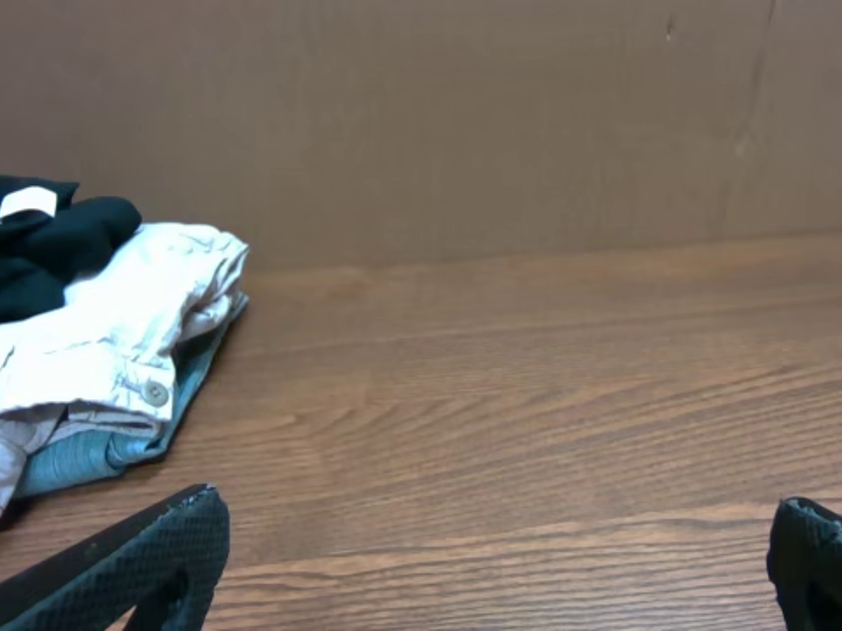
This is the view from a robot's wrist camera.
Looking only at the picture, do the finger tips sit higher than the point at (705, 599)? Yes.
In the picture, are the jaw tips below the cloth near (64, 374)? Yes.
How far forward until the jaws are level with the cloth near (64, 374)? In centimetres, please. 19.0 centimetres in the pointing direction.
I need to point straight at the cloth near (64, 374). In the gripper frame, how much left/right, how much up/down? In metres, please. Shift 0.239 metres left and 0.091 metres down.
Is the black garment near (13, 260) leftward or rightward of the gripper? Confirmed: left.
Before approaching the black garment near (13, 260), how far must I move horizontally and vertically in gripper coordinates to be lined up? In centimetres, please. You'd move 30.4 centimetres left and 5.0 centimetres down.
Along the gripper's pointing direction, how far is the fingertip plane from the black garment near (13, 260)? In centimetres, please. Roughly 25.7 centimetres.
